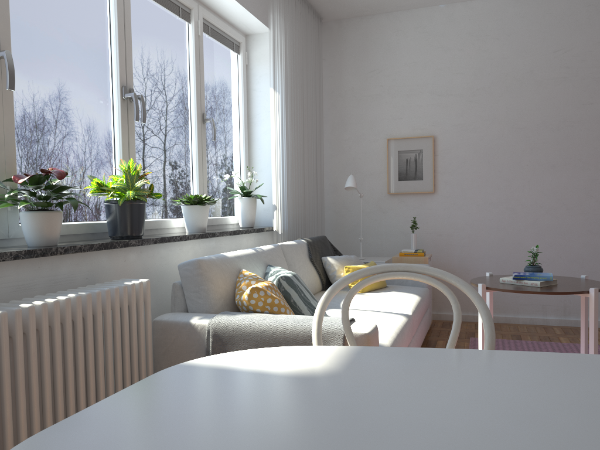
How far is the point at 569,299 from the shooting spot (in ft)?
14.8

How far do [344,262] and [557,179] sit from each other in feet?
6.93

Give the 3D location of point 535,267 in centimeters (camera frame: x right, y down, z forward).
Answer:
(123, 17, 271)

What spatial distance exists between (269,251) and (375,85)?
2597 millimetres

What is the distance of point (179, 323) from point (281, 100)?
7.53ft

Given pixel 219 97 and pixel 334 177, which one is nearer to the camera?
pixel 219 97

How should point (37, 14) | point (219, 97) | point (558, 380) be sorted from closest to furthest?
point (558, 380)
point (37, 14)
point (219, 97)

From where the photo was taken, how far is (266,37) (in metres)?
4.04

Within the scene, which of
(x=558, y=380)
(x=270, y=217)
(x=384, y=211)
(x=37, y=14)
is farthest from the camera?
(x=384, y=211)

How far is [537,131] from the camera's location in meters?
4.54

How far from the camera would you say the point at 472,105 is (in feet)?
15.5

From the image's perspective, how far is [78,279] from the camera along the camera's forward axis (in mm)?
2080

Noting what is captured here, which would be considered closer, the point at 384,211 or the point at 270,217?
the point at 270,217

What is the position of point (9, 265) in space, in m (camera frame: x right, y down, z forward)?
(-0.99, 0.11, 1.77)

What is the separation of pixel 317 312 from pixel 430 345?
9.98ft

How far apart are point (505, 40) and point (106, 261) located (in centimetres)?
399

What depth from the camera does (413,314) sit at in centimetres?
313

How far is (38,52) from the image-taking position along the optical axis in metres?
2.21

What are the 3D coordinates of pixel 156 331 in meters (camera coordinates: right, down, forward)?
(-0.62, 0.42, 2.25)

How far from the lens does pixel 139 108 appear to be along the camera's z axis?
2.86m

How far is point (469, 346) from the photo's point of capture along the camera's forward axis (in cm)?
390

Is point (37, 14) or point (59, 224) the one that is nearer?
point (59, 224)

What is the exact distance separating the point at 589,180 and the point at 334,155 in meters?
2.27
